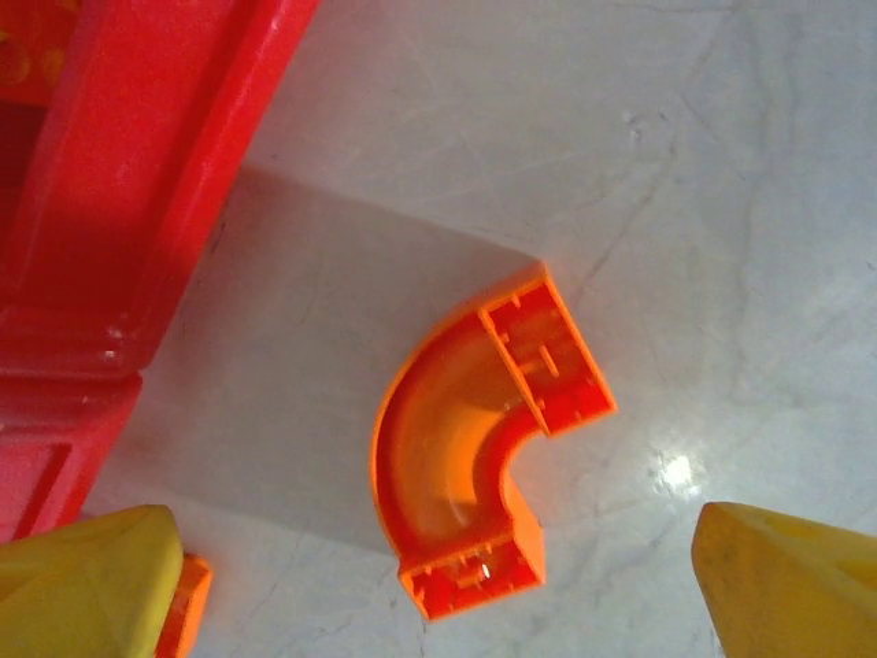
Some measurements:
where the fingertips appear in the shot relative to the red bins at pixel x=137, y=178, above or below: below
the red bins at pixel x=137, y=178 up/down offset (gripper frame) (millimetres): 57 up
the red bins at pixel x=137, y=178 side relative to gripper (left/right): left
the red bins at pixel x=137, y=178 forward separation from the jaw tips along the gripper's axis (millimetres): 15
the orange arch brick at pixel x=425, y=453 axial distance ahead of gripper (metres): 0.030
